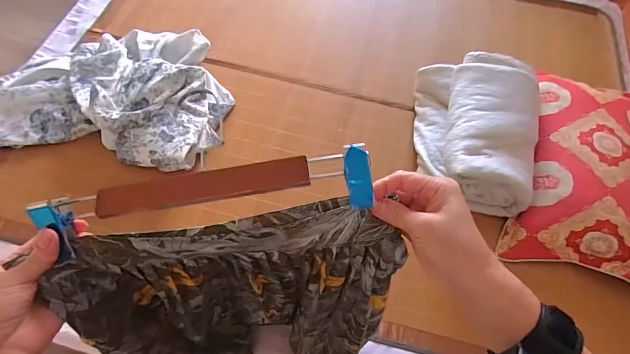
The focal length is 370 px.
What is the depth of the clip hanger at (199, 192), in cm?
34.5
